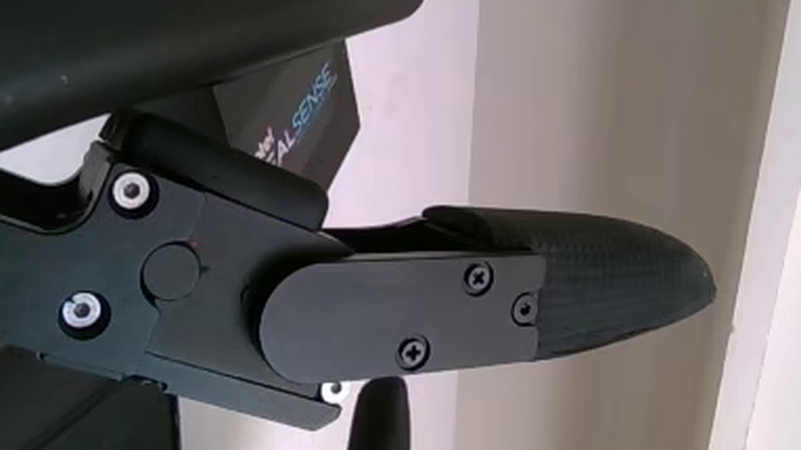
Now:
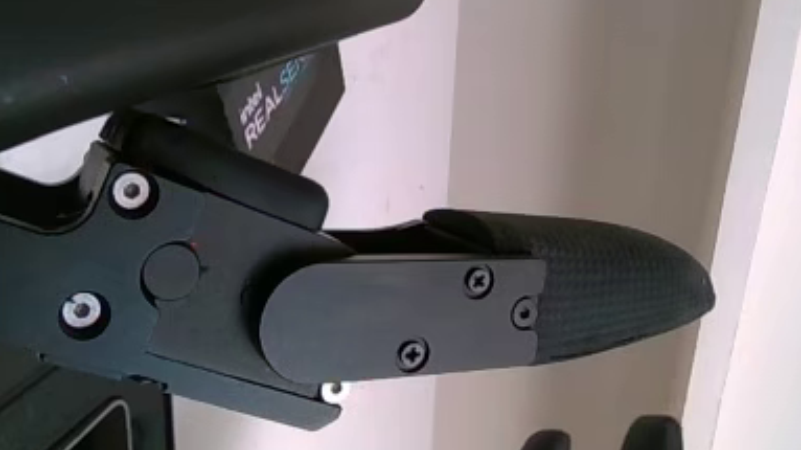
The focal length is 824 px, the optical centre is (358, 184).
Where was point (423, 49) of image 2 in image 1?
[440, 76]
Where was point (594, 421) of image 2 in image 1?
out of view
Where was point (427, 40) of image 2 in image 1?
[444, 68]
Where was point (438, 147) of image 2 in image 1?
[456, 174]
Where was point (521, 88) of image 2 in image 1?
[541, 114]
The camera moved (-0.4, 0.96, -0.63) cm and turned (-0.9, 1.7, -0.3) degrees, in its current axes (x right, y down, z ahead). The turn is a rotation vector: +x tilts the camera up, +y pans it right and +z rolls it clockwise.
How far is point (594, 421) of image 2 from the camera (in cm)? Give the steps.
Match in image 1: out of view, so can't triangulate
Depth by eye ≈ 61.8 cm
